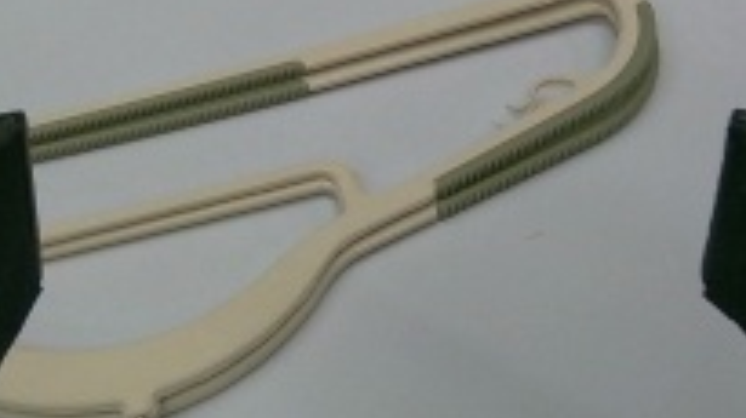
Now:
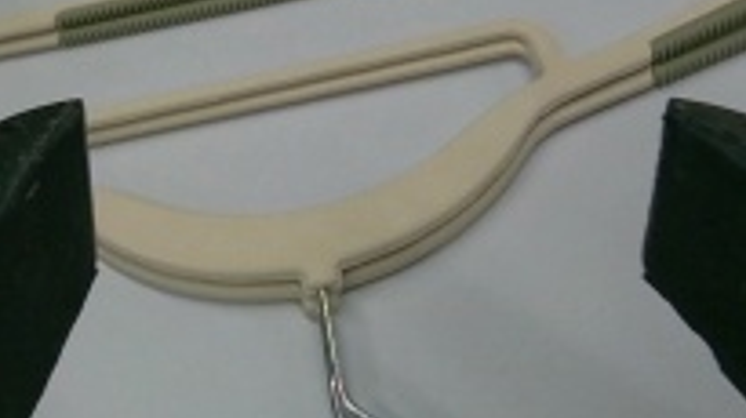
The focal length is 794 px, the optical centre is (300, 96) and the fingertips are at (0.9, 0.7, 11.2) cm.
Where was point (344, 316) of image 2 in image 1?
out of view
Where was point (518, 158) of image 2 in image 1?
[319, 288]
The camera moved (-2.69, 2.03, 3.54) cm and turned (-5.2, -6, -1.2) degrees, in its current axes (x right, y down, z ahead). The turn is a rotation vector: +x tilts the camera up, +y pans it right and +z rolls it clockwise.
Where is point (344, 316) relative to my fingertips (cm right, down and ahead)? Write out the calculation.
Same point in image 1: out of view, so can't triangulate
Estimated depth ~ 18.5 cm
Right of the camera = (x - centre x) * depth / focal length = (344 - 300) * 18.5 / 794 = 1.0 cm
Down from the camera = (y - centre y) * depth / focal length = (316 - 96) * 18.5 / 794 = 5.1 cm
From the fingertips = (right, down, depth) - fingertips = (1.0, 5.1, 18.5) - (0.9, 0.7, 11.2) = (0.1, 4.4, 7.3) cm
Between the fingers? no
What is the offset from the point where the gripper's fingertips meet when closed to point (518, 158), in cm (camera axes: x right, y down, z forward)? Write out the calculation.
Same point in image 1: (319, 288)
Lens distortion: small
Without the rotation = (319, 288) rotated by (5.2, 6, 1.2) degrees = (398, 215)
Shift in x = 398 - 518 = -120 px
Pixels from centre = 398 - 300 = 98 px
Depth = (focal length * move right - pixels from centre * move ahead) / shift = (794 * (-2.69) - 98 * 3.54) / (-120) = (-2135.86 - 346.92) / (-120) = -2482.78 / (-120) = 20.7 cm
Right of the camera = (x - centre x) * depth / focal length = (518 - 300) * 20.7 / 794 = 5.7 cm
Down from the camera = (y - centre y) * depth / focal length = (158 - 96) * 20.7 / 794 = 1.6 cm
From the fingertips = (right, down, depth) - fingertips = (5.7, 1.6, 20.7) - (0.9, 0.7, 11.2) = (4.8, 0.9, 9.5) cm
Between the fingers? no
